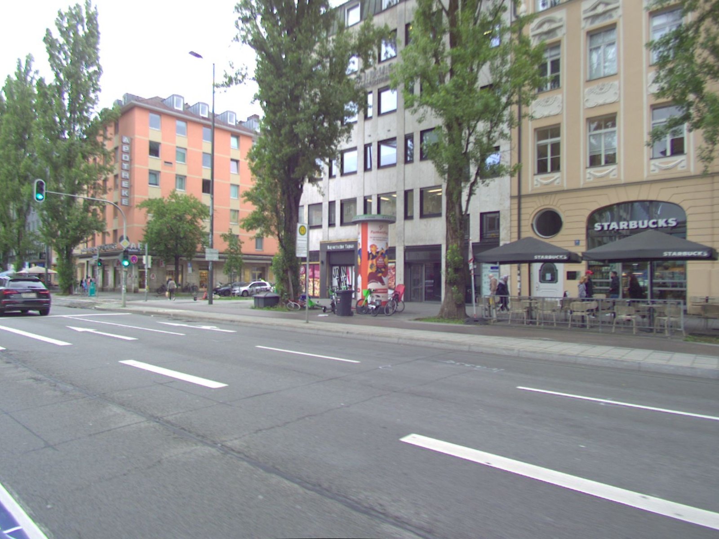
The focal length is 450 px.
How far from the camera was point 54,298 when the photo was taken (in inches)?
683

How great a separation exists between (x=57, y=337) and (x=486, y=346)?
1054 cm

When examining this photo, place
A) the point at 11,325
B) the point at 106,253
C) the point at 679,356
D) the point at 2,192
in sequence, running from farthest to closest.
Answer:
the point at 2,192
the point at 106,253
the point at 11,325
the point at 679,356

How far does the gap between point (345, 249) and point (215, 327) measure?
16.0 meters

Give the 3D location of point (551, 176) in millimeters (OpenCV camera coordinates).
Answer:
(9214, -4330, 22197)

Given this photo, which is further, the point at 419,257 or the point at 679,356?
the point at 419,257

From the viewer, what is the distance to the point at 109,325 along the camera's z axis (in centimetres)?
1454

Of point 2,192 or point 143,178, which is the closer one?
point 143,178

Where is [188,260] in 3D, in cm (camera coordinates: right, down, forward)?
(-1671, -84, 4273)

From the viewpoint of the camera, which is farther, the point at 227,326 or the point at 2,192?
the point at 2,192

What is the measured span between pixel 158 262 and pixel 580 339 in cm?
4282

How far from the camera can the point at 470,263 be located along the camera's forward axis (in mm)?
15757

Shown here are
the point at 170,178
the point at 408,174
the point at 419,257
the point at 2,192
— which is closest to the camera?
the point at 408,174

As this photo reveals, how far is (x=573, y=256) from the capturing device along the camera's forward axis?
47.3 ft

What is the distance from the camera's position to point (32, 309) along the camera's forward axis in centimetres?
1685

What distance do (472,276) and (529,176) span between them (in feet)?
32.5

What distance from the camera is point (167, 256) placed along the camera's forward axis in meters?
40.8

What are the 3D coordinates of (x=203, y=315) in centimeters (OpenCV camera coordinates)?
(-663, 188, 1867)

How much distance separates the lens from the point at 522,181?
23.0m

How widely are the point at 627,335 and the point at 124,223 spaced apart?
4544cm

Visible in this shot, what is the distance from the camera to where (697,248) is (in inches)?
479

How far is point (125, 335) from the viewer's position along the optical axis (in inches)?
465

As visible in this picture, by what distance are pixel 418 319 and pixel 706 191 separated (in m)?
12.5
